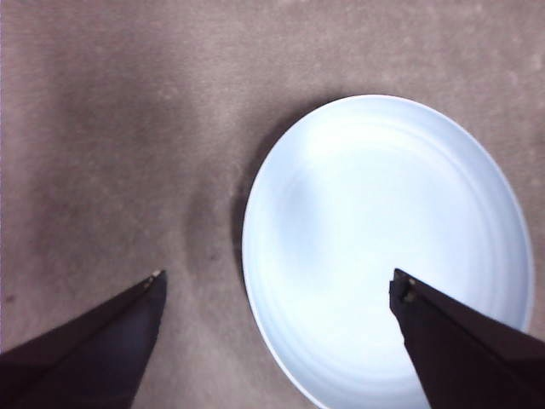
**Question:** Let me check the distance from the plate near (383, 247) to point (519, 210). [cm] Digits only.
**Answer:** 10.1

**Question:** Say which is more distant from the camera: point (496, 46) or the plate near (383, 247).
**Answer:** point (496, 46)

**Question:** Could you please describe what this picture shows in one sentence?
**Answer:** An empty white round dish sits on a brownish-grey surface, with two dark gripper fingers reaching in from the bottom of the view.

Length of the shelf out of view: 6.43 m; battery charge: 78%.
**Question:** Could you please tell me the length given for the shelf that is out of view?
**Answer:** 6.43 m

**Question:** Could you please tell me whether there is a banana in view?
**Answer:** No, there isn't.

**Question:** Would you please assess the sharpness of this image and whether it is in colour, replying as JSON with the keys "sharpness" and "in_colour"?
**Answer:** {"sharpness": "somewhat soft", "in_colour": true}

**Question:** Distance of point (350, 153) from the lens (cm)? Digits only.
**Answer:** 26.7

